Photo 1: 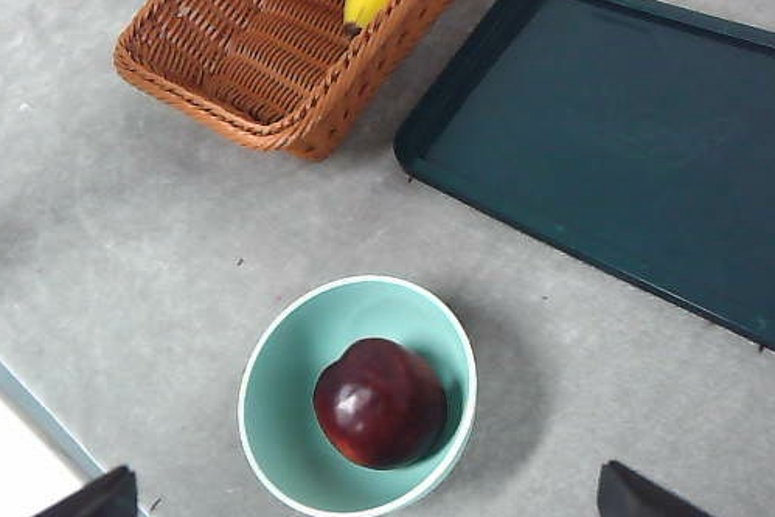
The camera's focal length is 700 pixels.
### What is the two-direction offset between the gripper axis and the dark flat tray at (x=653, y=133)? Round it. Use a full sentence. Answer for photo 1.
To face the dark flat tray at (x=653, y=133) head-on, the hand should translate 6 in to the right and 1 in up.

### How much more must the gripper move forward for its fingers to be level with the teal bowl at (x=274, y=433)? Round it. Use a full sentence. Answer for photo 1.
The approach depth from the fingertips to the teal bowl at (x=274, y=433) is about 9 in.

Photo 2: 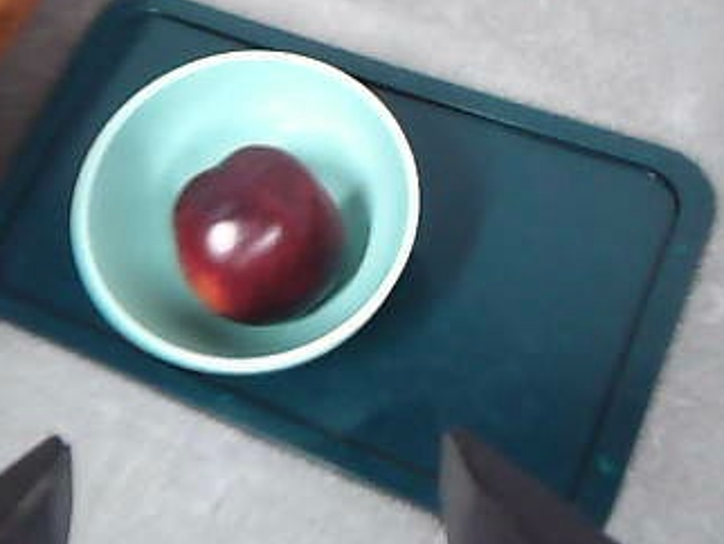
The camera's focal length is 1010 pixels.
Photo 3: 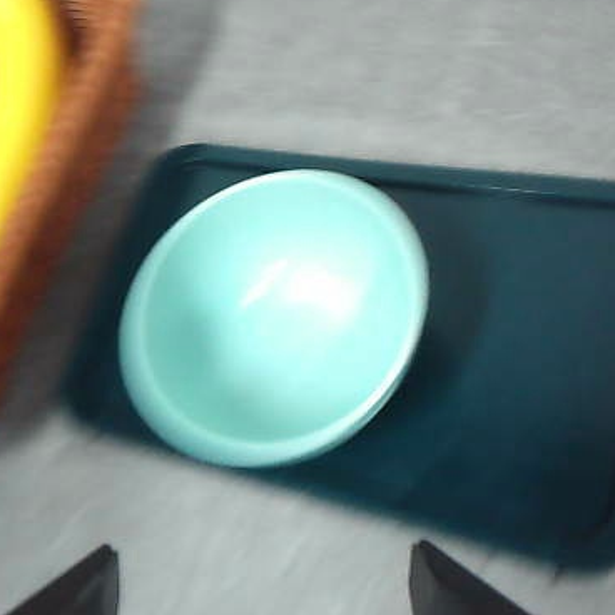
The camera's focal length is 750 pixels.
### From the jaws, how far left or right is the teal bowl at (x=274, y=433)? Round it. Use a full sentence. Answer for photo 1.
With respect to the gripper tips, the lateral displacement of the teal bowl at (x=274, y=433) is 2 in to the left.

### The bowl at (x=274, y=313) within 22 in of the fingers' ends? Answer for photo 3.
yes

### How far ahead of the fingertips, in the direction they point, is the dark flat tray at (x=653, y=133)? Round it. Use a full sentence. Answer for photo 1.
Projected onto the approach axis, the distance from the fingertips to the dark flat tray at (x=653, y=133) comes to 12 in.

